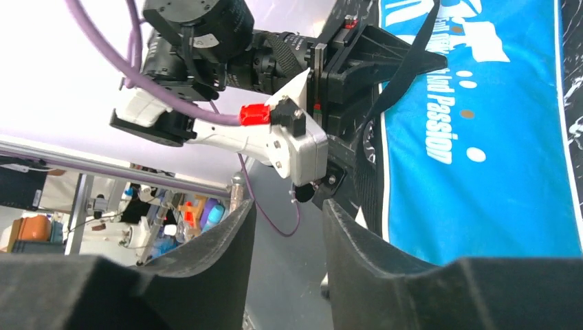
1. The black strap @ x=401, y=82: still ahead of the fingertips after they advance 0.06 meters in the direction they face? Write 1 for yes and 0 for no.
1
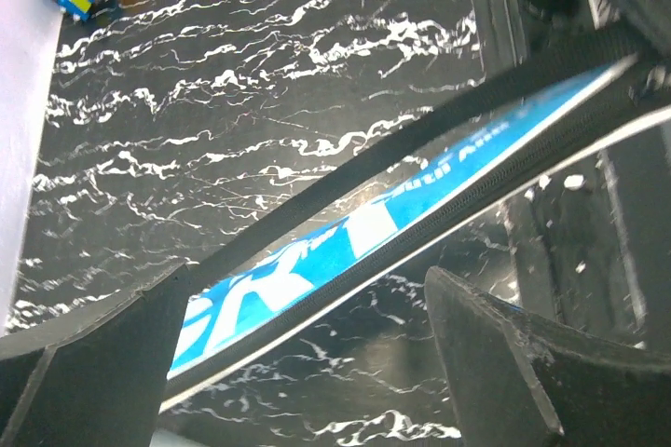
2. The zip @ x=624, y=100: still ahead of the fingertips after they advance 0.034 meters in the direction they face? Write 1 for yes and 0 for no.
1
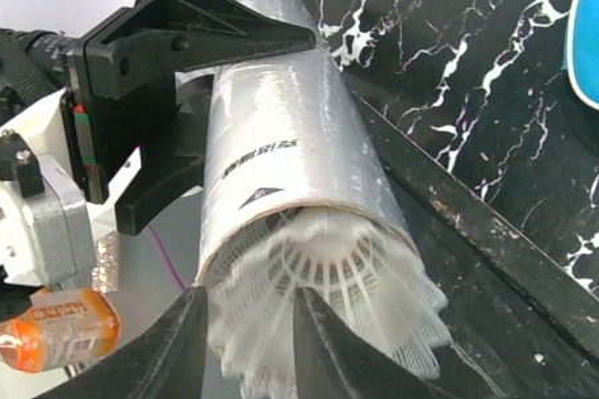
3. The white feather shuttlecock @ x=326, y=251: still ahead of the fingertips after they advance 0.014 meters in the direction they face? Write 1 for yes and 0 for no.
1
